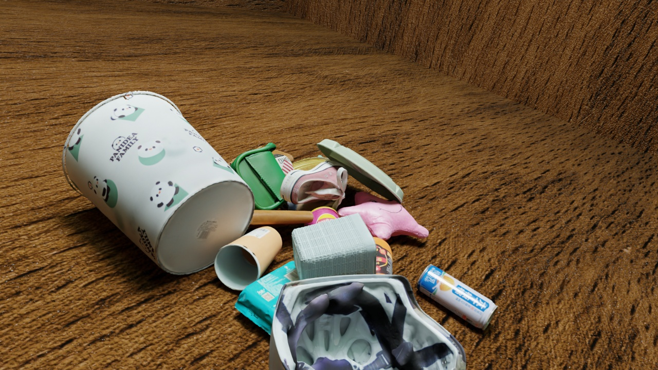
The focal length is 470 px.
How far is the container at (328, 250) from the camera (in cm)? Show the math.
Edge pixels: (292, 246), (375, 246)
Real size ≈ 12.7 cm
Apparent size = 375 - 292 = 83 px
Distance = focal length · real size / apparent size = 470 · 12.7 / 83 = 71.9 cm
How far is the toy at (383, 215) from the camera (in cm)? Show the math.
Edge pixels: (355, 193), (426, 237)
Real size ≈ 17.7 cm
Apparent size = √((426 - 355)² + (237 - 193)²) = 84 px
Distance = focal length · real size / apparent size = 470 · 17.7 / 84 = 99.0 cm
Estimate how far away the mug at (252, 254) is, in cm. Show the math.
Edge pixels: (218, 278), (280, 234)
Real size ≈ 12.7 cm
Apparent size = √((280 - 218)² + (278 - 234)²) = 76 px
Distance = focal length · real size / apparent size = 470 · 12.7 / 76 = 78.5 cm
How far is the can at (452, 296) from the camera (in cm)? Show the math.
Edge pixels: (420, 275), (490, 319)
Real size ≈ 14.7 cm
Apparent size = √((490 - 420)² + (319 - 275)²) = 83 px
Distance = focal length · real size / apparent size = 470 · 14.7 / 83 = 83.2 cm
